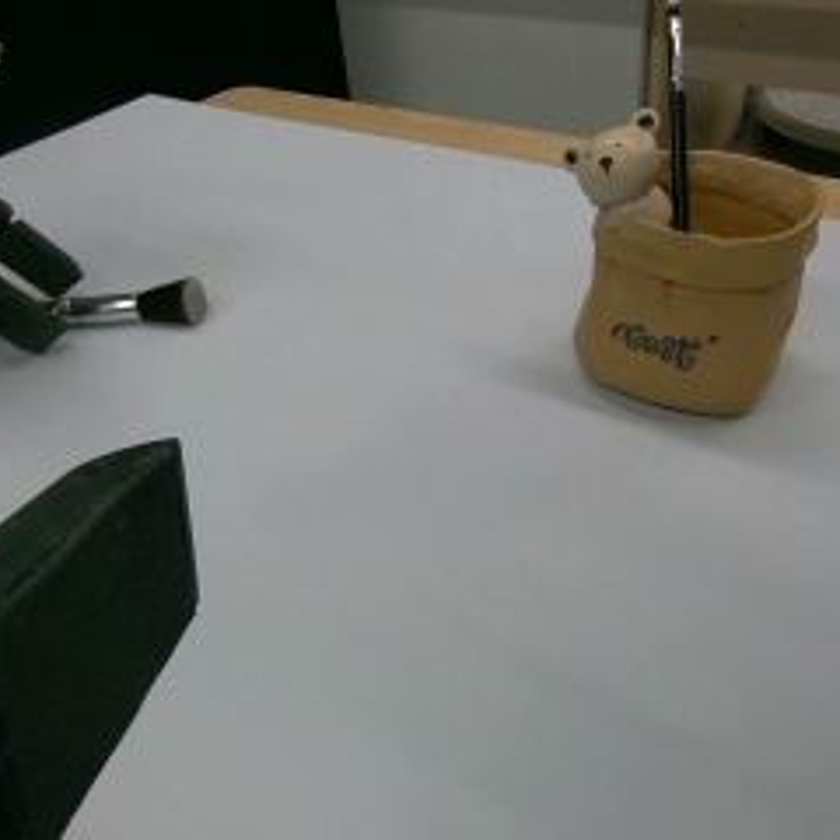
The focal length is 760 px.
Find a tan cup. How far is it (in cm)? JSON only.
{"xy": [691, 299], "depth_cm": 25.7}
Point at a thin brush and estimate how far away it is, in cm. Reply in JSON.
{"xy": [166, 306], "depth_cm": 36.6}
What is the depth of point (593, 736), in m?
0.201
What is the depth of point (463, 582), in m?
0.242
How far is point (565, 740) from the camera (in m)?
0.201
